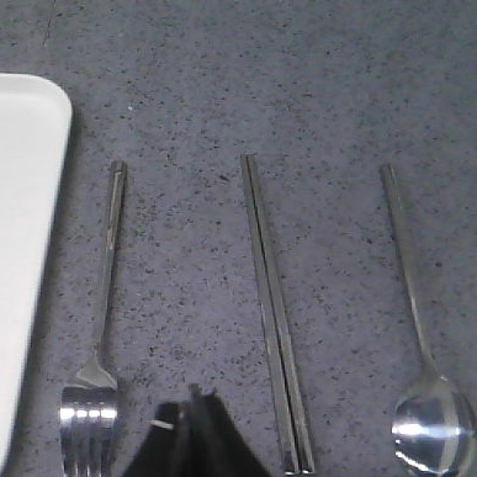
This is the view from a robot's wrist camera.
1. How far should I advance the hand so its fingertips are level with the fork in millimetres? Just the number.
135
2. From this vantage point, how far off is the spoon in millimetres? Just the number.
274
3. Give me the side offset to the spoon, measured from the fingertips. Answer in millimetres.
109 to the right
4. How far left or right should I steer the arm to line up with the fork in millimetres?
45 to the left
